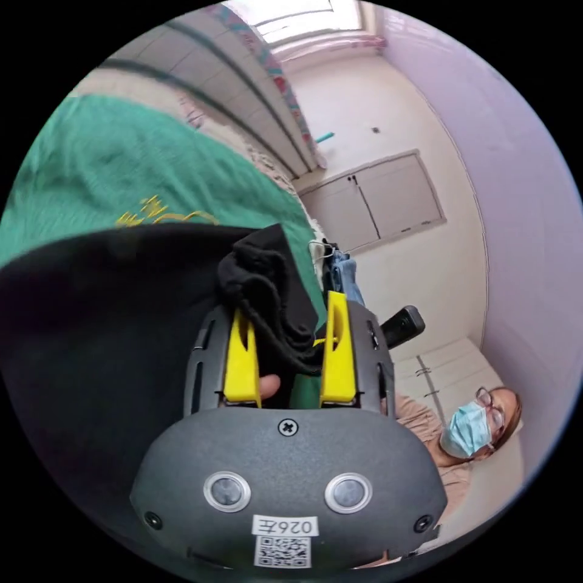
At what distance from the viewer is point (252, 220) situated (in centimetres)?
46.3

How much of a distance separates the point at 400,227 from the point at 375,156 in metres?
1.44

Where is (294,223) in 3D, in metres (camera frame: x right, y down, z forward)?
(0.006, -0.397, 0.878)

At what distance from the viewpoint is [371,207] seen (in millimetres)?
2786

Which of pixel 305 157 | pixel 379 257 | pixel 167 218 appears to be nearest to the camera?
pixel 167 218

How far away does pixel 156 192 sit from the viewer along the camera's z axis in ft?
0.62

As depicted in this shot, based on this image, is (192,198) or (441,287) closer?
(192,198)

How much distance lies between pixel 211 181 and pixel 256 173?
321mm

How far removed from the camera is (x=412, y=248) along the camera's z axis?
278.9 centimetres

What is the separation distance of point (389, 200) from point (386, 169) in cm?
60.9

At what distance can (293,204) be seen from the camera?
0.94 meters

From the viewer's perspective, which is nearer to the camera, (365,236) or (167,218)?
(167,218)

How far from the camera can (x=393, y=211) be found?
8.759ft

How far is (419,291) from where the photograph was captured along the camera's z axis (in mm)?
2998

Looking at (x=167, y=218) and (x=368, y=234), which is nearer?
(x=167, y=218)

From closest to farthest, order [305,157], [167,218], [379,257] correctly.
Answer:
[167,218]
[305,157]
[379,257]

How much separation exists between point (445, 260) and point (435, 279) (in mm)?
454

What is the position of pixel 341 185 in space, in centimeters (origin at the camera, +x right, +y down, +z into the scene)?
(92.2, -211.8, 278.0)

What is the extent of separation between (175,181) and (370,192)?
3.43 meters

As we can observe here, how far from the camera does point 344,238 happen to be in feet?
10.52

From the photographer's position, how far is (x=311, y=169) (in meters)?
2.71

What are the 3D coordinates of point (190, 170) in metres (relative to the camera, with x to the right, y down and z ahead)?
(-0.213, -0.264, 0.260)

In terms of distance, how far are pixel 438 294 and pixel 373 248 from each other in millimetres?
1784
